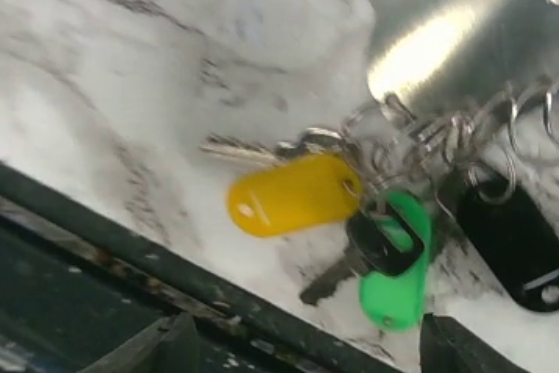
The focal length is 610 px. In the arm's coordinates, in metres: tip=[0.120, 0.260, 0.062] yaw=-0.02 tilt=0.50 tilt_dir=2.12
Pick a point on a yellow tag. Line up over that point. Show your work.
Yellow tag: at (316, 189)
Spot straight below the gripper: (359, 242)
Error right in the image ~ -0.014 m
Error up in the image ~ 0.017 m
Image right, in the arm's axes = (cos(yaw), sin(yaw)) = (cos(-0.02), sin(-0.02)) = (1.000, -0.020)
Image up, in the arm's axes = (-sin(yaw), cos(yaw)) = (0.020, 1.000)
Move = error right * image right + error up * image up = -0.014 * (1.000, -0.020) + 0.017 * (0.020, 1.000) = (-0.014, 0.017) m
New position = tip + move = (0.120, 0.260) + (-0.014, 0.017) = (0.106, 0.277) m
Length of the move = sqrt((-0.014)**2 + 0.017**2) = 0.022 m
Lined up before moving (within 0.02 m)? 0.022 >= 0.02, so no
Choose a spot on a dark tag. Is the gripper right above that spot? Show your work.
Dark tag: at (509, 233)
Spot straight below the gripper: (359, 242)
Error right in the image ~ 0.045 m
Error up in the image ~ 0.008 m
Image right, in the arm's axes = (cos(yaw), sin(yaw)) = (cos(-0.02), sin(-0.02)) = (1.000, -0.020)
Image up, in the arm's axes = (-sin(yaw), cos(yaw)) = (0.020, 1.000)
Move = error right * image right + error up * image up = 0.045 * (1.000, -0.020) + 0.008 * (0.020, 1.000) = (0.045, 0.007) m
New position = tip + move = (0.120, 0.260) + (0.045, 0.007) = (0.165, 0.267) m
Length of the move = sqrt(0.045**2 + 0.007**2) = 0.046 m
Lined up (within 0.02 m)? 0.046 >= 0.02, so no
